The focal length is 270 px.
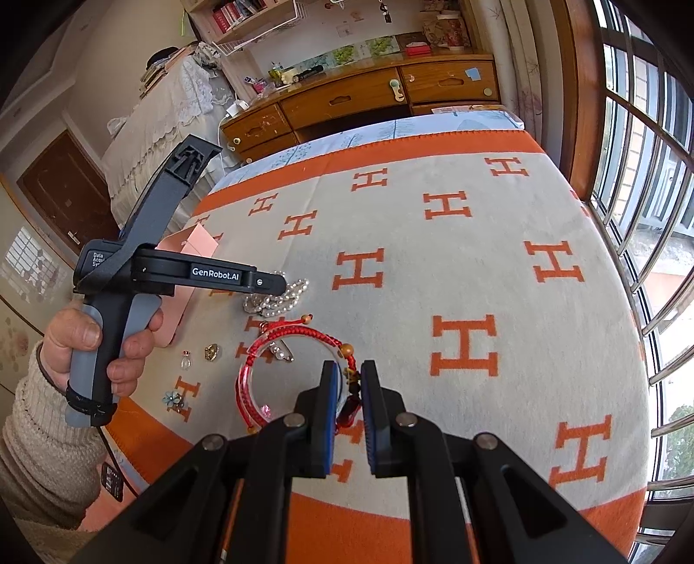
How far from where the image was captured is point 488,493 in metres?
0.047

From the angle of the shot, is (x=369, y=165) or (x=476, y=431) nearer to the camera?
(x=476, y=431)

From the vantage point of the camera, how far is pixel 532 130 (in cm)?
62.2

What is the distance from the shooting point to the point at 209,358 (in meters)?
0.239

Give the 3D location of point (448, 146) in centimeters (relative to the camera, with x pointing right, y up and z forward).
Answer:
(13.8, 21.1, 30.5)

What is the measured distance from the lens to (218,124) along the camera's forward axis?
3.392 feet

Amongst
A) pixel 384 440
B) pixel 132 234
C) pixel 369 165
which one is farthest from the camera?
pixel 369 165

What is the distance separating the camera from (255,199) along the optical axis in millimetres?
403

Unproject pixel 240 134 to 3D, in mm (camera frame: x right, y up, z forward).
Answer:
(-491, 753, 972)

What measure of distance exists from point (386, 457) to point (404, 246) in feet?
0.633

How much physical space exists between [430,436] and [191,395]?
24.9 centimetres

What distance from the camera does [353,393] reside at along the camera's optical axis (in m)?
0.121

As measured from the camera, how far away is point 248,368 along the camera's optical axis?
0.431 feet

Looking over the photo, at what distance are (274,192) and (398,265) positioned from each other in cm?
27.2

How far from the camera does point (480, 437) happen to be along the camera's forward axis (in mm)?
67

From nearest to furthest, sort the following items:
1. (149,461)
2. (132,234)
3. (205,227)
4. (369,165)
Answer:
(132,234) < (149,461) < (369,165) < (205,227)

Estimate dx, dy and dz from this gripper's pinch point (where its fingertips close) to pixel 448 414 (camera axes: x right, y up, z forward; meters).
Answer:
(0.061, -0.035, 0.016)

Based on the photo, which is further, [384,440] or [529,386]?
[529,386]

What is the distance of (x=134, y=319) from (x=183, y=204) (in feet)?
5.141

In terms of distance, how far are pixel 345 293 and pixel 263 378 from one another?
100 mm

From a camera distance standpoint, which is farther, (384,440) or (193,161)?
(193,161)

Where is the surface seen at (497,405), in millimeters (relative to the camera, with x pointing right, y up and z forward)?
(92, -66, 136)

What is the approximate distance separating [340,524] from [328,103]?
44.42 inches

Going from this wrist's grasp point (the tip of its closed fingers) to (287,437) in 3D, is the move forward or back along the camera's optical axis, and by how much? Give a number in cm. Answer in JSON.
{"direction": "back", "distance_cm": 5.8}

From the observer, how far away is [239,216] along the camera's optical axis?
15.39 inches

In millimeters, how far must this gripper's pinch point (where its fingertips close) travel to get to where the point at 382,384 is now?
53

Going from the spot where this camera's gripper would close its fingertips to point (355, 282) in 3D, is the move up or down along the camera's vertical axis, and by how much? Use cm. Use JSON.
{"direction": "up", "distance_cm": 5.0}
